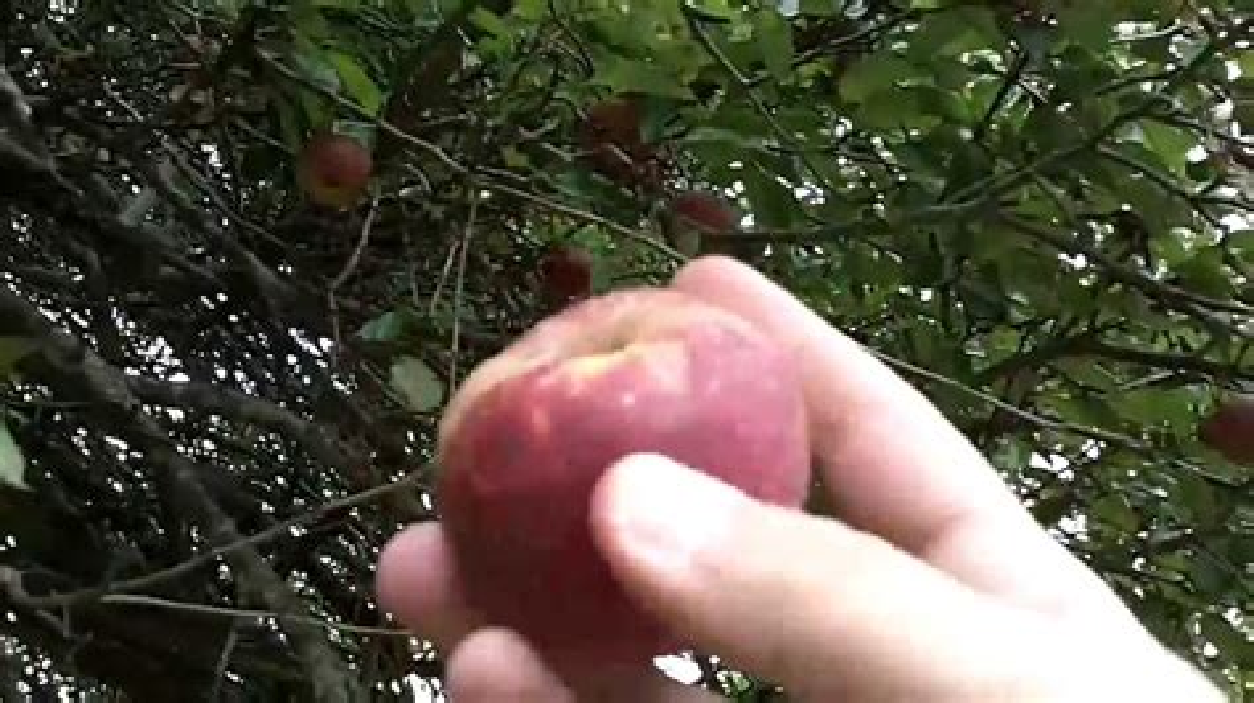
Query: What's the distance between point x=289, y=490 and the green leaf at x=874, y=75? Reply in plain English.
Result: Around 0.59 m.
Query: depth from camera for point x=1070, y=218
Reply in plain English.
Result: Maybe 2.16 m.
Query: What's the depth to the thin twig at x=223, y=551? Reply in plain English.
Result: Around 1.90 m.
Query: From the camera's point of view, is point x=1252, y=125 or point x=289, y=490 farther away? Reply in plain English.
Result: Point x=289, y=490 is farther.
